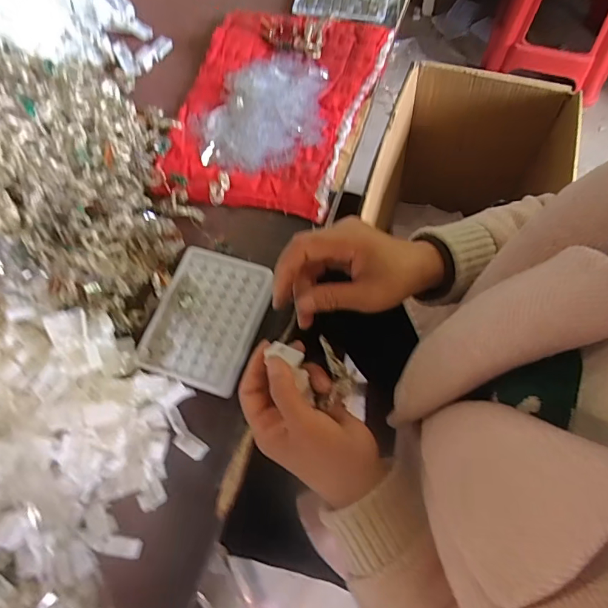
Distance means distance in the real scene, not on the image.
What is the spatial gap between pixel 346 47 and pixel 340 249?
0.382 meters

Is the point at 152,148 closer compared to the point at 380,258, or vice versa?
the point at 380,258

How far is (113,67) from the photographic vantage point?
0.581 meters

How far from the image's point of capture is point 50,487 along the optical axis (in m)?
0.390

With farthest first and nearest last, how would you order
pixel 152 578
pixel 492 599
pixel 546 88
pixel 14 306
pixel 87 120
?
pixel 546 88 > pixel 87 120 > pixel 14 306 > pixel 152 578 > pixel 492 599

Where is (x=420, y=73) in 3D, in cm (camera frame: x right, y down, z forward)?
(23.0, -45.3, 82.8)

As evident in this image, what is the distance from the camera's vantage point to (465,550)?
0.780 ft

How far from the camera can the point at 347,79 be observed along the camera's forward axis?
53.8cm

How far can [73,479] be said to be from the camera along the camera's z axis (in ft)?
1.309

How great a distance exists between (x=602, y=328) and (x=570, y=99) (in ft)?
2.556

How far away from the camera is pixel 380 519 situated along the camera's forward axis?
30.6cm

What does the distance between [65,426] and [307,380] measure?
0.683 feet

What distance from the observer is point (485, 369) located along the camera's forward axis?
27.5 cm

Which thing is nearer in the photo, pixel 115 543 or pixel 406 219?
pixel 115 543

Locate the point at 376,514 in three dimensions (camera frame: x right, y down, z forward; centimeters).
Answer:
(5.2, 14.9, 30.6)

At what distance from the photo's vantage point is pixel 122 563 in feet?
1.220

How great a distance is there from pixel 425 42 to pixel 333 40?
1.126 metres

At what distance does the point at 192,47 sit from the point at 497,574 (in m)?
0.694

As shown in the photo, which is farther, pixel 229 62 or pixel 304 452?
pixel 229 62

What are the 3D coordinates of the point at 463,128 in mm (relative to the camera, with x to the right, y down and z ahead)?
(336, -368, 883)

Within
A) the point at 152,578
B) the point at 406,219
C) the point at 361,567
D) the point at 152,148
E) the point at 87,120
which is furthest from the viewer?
the point at 406,219

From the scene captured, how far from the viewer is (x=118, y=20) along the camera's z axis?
0.622m

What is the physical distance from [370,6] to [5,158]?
492mm
